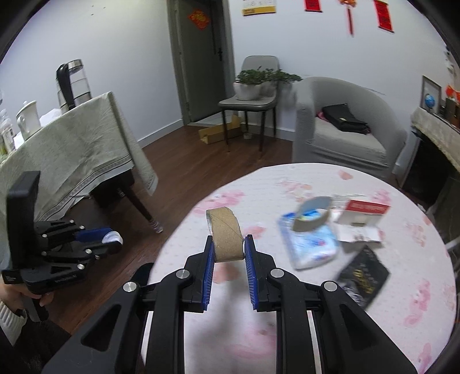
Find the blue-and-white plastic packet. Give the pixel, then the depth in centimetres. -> (x=312, y=244), 17.1 cm
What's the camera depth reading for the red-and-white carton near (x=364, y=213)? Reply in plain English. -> The camera is separated from the red-and-white carton near (x=364, y=213) by 18.2 cm.
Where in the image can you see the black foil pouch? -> (x=364, y=275)
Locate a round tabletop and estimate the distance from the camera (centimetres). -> (x=297, y=295), 6.2 cm
